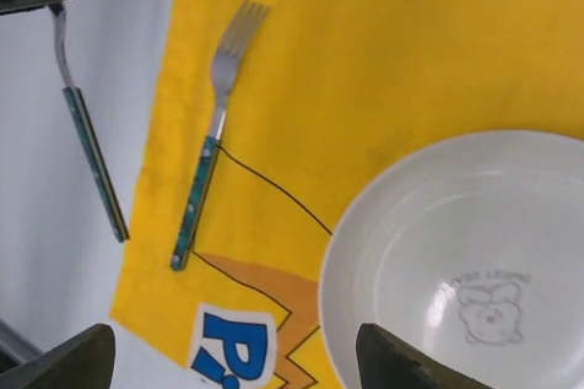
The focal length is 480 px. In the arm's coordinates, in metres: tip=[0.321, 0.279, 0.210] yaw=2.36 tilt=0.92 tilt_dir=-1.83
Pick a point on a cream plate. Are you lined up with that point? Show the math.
Cream plate: at (490, 249)
Where the gripper would land, going straight down: (398, 273)
Offset right in the picture ≈ 0.052 m
Offset up in the picture ≈ 0.017 m
Picture right, in the arm's axes = (cos(yaw), sin(yaw)) = (cos(2.36), sin(2.36)) = (-0.710, 0.704)
Picture up, in the arm's axes = (-sin(yaw), cos(yaw)) = (-0.704, -0.710)
Move = offset right × picture right + offset up × picture up = 0.052 × (-0.710, 0.704) + 0.017 × (-0.704, -0.710) = (-0.049, 0.025) m
New position = tip + move = (0.321, 0.279) + (-0.049, 0.025) = (0.272, 0.304) m
Distance to move = √((-0.049)² + 0.025²) = 0.055 m
Lined up (within 0.02 m)? 0.055 ≥ 0.02, so no
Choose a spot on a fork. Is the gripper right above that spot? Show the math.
Fork: at (242, 28)
Where the gripper would land, going straight down: (398, 273)
Offset right in the picture ≈ -0.117 m
Offset up in the picture ≈ 0.169 m
Picture right, in the arm's axes = (cos(yaw), sin(yaw)) = (cos(2.36), sin(2.36)) = (-0.710, 0.704)
Picture up, in the arm's axes = (-sin(yaw), cos(yaw)) = (-0.704, -0.710)
Move = offset right × picture right + offset up × picture up = -0.117 × (-0.710, 0.704) + 0.169 × (-0.704, -0.710) = (-0.036, -0.202) m
New position = tip + move = (0.321, 0.279) + (-0.036, -0.202) = (0.285, 0.077) m
Distance to move = √((-0.036)² + (-0.202)²) = 0.205 m
Lined up (within 0.02 m)? 0.205 ≥ 0.02, so no
